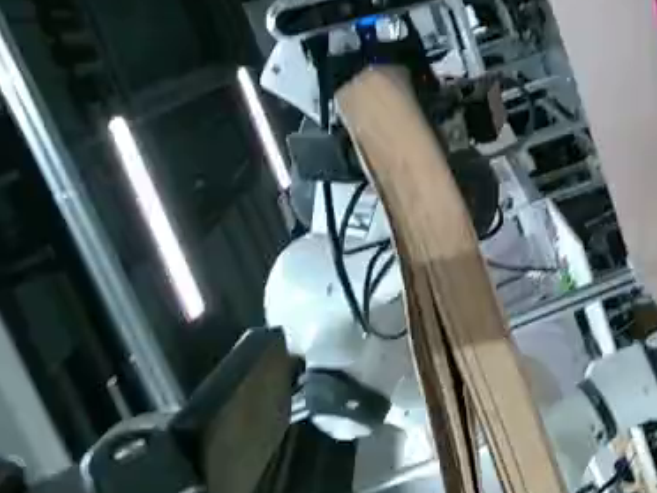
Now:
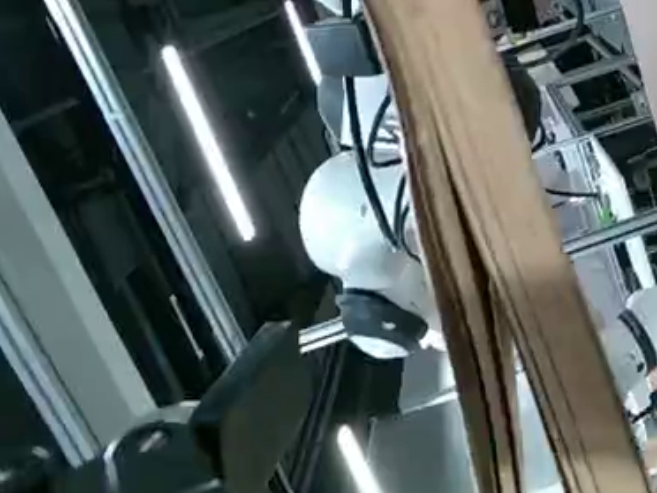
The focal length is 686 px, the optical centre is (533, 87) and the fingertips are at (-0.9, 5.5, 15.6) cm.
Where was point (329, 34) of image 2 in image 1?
[309, 146]
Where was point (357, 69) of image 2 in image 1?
[335, 176]
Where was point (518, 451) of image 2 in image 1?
out of view
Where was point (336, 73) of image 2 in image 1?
[314, 177]
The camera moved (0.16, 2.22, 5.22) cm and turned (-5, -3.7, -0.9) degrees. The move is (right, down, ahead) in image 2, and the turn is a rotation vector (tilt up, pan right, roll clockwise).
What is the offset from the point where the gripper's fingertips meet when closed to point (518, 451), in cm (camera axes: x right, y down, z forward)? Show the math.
Same point in image 1: out of view, so can't triangulate
Depth ≈ 14.9 cm
Right of the camera = (x - centre x) · depth / focal length = (518 - 533) · 14.9 / 686 = -0.3 cm
Down from the camera = (y - centre y) · depth / focal length = (451 - 87) · 14.9 / 686 = 7.9 cm
Offset = (right, down, depth) - fingertips = (-0.3, 7.9, 14.9) - (-0.9, 5.5, 15.6) = (0.6, 2.4, -0.7) cm
Between the fingers? no
